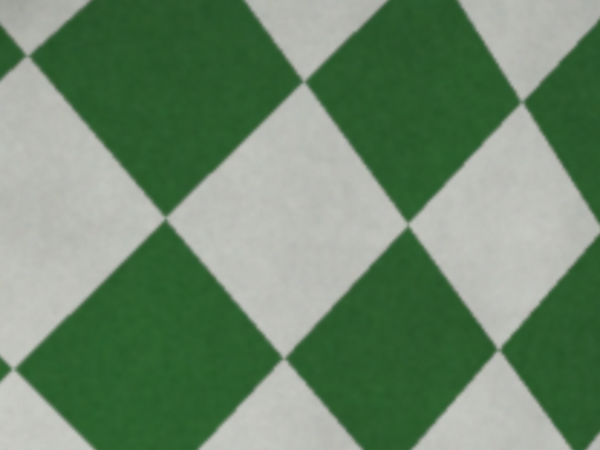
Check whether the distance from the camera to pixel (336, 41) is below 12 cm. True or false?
false
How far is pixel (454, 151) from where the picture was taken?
around 28.8 cm
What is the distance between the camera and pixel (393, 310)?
around 28.4 cm
